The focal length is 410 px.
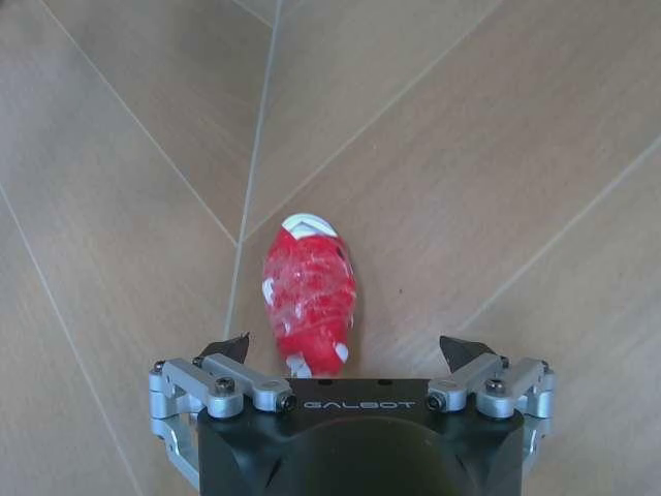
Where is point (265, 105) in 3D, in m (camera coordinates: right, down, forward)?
(-0.047, -0.115, 0.319)

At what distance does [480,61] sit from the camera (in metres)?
0.272

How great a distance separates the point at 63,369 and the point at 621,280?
1.192 feet

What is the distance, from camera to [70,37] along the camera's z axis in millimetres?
439

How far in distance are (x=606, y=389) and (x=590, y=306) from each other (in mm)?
40

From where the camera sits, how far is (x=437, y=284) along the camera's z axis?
23.3 cm

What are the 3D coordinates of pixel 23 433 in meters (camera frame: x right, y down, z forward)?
(-0.216, 0.131, 0.289)

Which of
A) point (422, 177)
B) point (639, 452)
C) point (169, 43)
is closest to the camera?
point (639, 452)

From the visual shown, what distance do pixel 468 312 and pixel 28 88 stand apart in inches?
19.49

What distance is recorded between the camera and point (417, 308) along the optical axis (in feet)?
0.761

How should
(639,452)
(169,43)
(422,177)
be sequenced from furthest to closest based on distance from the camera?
(169,43) → (422,177) → (639,452)

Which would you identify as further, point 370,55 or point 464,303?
point 370,55

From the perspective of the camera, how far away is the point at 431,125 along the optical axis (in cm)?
26.8

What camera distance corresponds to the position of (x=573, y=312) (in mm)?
208

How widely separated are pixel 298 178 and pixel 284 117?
0.057 metres

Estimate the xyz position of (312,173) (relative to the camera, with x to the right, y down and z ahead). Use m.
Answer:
(-0.009, -0.055, 0.285)

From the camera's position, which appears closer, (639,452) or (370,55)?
(639,452)

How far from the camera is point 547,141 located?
24.1 cm

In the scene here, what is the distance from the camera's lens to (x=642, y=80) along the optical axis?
0.771 feet

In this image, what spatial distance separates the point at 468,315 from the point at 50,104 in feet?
1.463

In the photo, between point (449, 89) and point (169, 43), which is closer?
point (449, 89)

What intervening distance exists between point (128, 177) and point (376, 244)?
0.224 meters

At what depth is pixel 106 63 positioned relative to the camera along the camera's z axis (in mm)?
403
